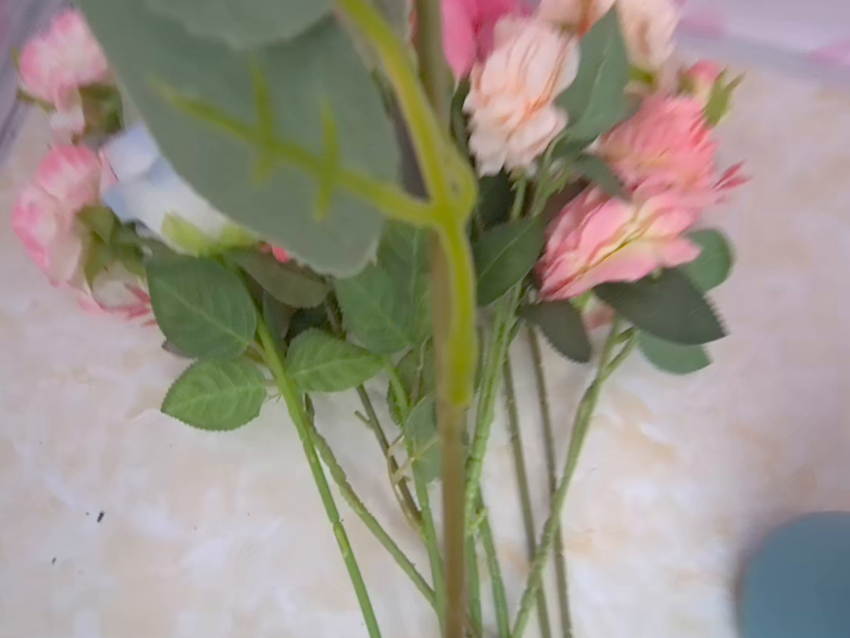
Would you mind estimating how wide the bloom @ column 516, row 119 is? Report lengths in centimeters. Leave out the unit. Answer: 4.1
